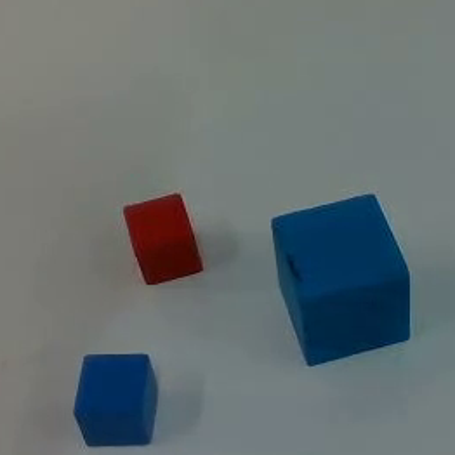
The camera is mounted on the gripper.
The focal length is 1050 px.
<question>From the camera's view, which of the two is not the leftmost: the red block near column 160, row 231 or the small blue cube near column 337, row 256?
a) the small blue cube
b) the red block</question>
<answer>a) the small blue cube</answer>
<question>Would the small blue cube near column 337, row 256 have to move rightward in the picture to reach its centre?
a) no
b) yes</question>
<answer>a) no</answer>
